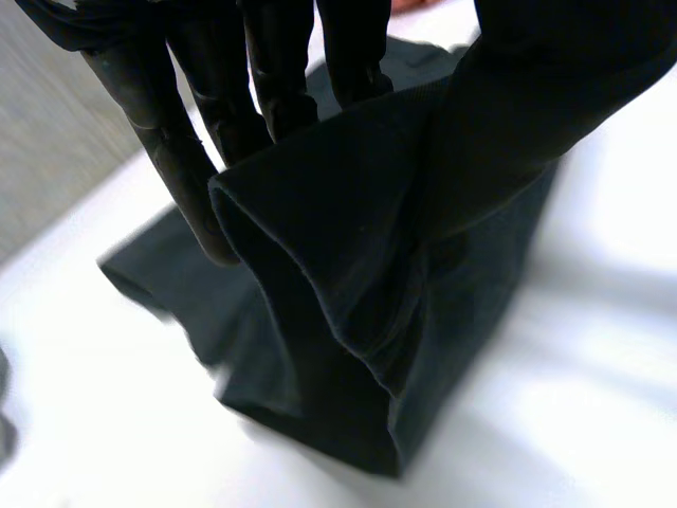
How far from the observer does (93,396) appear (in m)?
0.358

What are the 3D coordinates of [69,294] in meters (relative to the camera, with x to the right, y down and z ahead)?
(-0.330, 0.045, 0.503)

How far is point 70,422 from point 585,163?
47.5cm

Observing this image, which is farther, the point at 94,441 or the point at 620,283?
the point at 94,441

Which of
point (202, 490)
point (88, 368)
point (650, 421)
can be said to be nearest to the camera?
point (650, 421)

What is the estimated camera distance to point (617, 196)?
29.9cm

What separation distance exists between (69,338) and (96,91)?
0.490 metres

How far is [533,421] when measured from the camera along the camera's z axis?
0.755 feet

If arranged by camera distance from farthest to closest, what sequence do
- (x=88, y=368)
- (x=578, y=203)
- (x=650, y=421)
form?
(x=88, y=368), (x=578, y=203), (x=650, y=421)

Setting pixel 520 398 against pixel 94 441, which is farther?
pixel 94 441

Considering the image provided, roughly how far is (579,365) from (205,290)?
0.303 meters

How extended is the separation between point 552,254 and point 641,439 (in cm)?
12.6

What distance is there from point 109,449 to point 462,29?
0.594 metres

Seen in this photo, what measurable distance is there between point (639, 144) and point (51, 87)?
813 millimetres

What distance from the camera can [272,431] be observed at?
276 mm

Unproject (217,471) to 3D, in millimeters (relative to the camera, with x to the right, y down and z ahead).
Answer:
(-78, 137, 265)

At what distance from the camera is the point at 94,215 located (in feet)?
2.166

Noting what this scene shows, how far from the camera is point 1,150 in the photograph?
65.4cm

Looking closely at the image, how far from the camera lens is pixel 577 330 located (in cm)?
25.2

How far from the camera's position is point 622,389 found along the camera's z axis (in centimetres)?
22.4

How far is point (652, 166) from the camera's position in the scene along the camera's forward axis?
0.988 ft

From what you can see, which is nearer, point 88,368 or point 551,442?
point 551,442

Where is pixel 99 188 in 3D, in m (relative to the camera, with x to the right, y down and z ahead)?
(-0.437, -0.125, 0.752)
